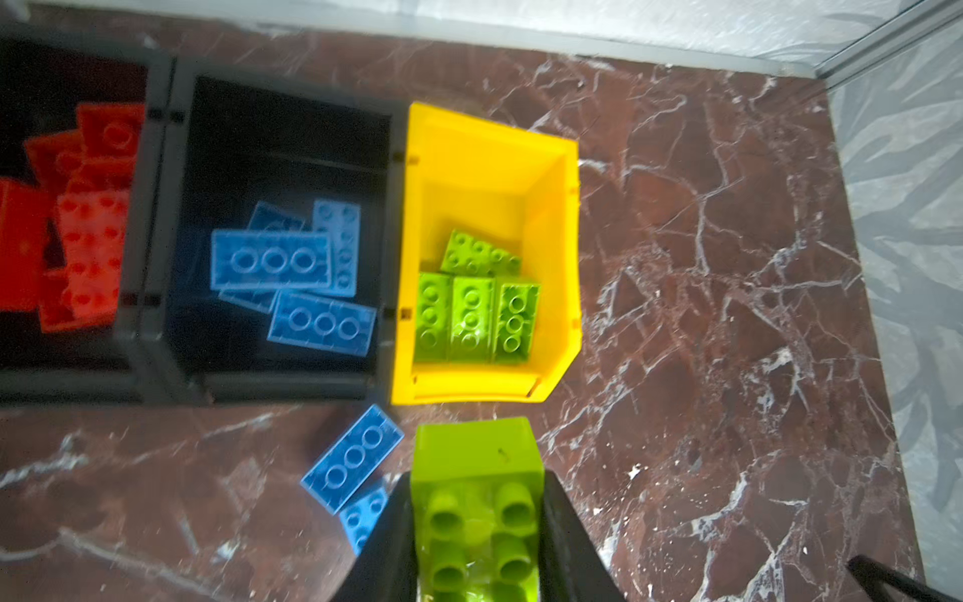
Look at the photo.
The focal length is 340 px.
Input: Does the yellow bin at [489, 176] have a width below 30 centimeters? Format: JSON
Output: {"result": true}
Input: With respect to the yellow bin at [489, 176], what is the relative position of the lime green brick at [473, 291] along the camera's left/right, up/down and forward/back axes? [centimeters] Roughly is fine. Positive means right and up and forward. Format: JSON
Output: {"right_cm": -1, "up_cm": -9, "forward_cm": -2}
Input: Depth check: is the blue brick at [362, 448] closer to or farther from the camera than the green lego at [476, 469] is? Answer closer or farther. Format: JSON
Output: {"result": "farther"}
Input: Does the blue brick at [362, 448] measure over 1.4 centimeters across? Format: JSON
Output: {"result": true}
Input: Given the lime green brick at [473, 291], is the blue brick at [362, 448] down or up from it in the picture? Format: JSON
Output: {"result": "down"}
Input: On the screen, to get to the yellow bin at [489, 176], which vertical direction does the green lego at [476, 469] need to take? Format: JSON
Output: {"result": "up"}
